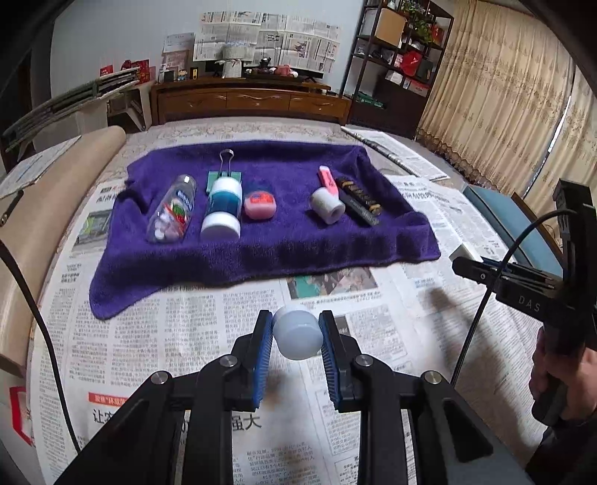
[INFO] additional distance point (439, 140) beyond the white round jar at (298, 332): 74.7 inches
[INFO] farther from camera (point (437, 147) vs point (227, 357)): Point (437, 147)
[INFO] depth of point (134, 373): 4.8 inches
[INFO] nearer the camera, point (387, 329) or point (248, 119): Point (387, 329)
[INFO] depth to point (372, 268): 8.9 inches
